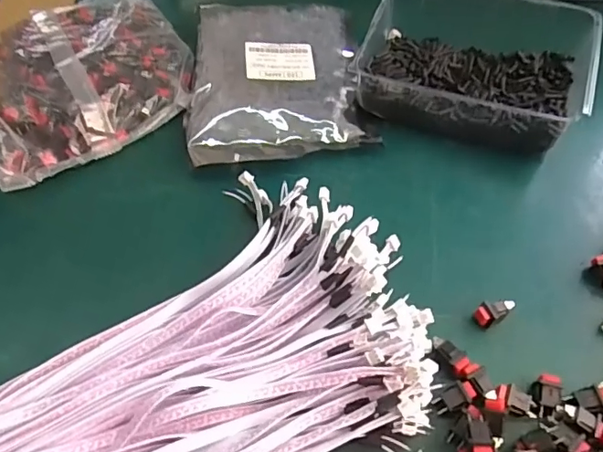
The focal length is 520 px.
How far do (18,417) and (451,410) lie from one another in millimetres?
245

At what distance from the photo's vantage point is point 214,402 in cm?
29.3

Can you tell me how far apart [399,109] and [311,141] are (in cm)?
7.8

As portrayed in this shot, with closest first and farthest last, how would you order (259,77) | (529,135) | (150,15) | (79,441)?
(79,441), (529,135), (259,77), (150,15)

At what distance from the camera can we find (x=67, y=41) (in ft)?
1.500

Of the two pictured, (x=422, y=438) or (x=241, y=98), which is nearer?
(x=422, y=438)

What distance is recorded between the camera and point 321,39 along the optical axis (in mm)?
495

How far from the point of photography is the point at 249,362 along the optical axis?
1.033 feet

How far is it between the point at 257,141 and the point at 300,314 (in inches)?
6.52

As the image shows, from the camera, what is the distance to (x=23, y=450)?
0.280 meters

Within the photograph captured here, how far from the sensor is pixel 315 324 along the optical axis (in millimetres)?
327

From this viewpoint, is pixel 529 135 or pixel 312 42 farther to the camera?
pixel 312 42

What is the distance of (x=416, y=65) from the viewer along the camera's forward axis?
0.461 meters

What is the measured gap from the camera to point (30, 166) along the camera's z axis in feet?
1.331

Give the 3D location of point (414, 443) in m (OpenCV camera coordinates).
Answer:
(0.065, 0.126, 0.304)

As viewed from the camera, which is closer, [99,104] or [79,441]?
[79,441]

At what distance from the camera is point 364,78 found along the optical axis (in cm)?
43.5

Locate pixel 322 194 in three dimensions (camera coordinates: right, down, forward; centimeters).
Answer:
(1.6, -2.3, 37.9)

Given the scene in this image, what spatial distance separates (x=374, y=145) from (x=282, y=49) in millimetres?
125

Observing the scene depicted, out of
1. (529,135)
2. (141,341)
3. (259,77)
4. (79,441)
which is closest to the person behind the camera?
(79,441)

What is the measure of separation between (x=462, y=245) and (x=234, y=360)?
0.184m

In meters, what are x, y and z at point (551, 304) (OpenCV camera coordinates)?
(0.170, 0.053, 0.355)

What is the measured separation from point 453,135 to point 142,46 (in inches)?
11.26
